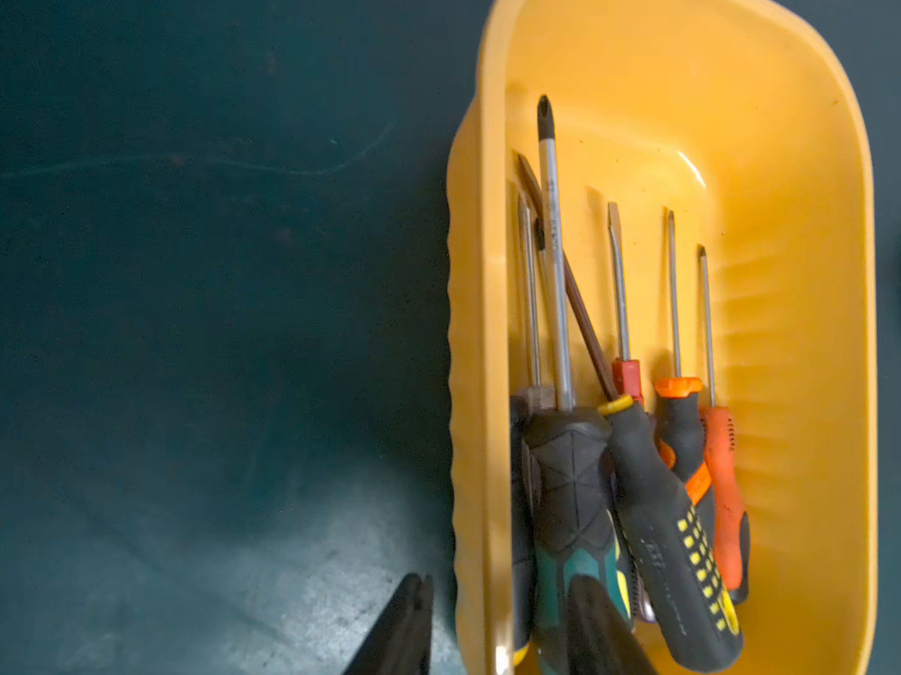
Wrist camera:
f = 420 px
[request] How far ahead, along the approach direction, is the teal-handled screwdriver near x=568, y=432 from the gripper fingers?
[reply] 4.9 centimeters
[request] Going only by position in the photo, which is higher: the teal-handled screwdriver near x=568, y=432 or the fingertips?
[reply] the teal-handled screwdriver near x=568, y=432
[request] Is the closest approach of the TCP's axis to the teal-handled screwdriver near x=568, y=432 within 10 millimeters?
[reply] nope
